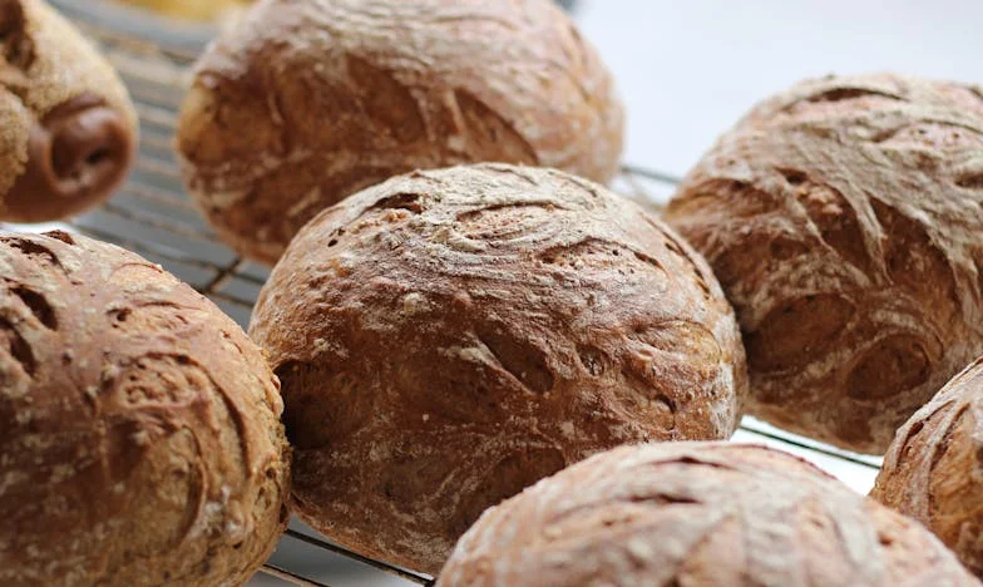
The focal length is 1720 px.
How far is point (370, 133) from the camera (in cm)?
54.4
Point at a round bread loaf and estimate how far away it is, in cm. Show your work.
Position in the image: (484, 349)
Edges: (285, 398), (717, 289)
Span in pixels = sqrt((717 - 285)^2 + (398 - 289)^2) = 446 px
True span: about 11.0 cm
Depth = focal length * true span / span in pixels = 1720 * 11.0 / 446 = 42.4 cm
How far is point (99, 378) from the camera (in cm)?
37.5
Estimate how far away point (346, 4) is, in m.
0.56
